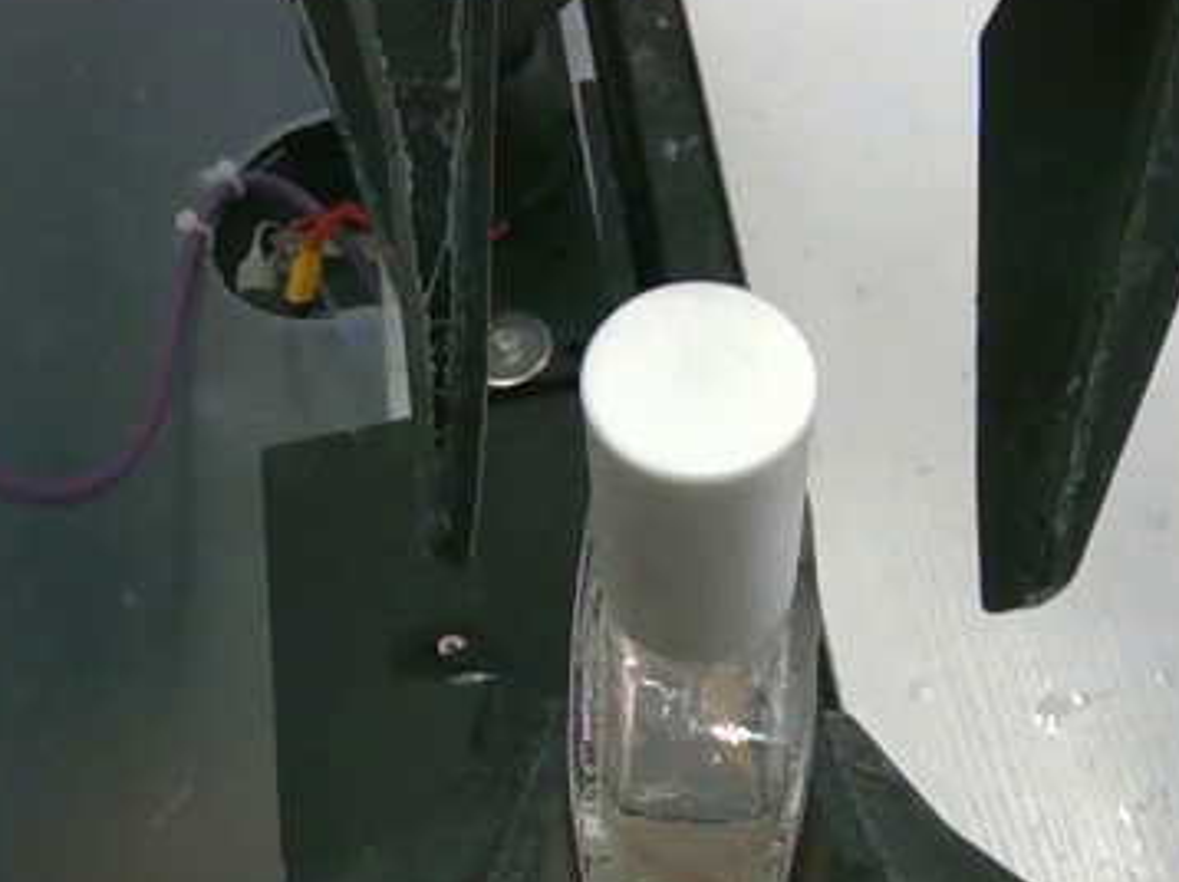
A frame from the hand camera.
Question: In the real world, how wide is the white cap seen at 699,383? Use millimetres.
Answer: 14 millimetres.

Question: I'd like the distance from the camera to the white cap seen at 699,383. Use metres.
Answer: 0.091 metres.

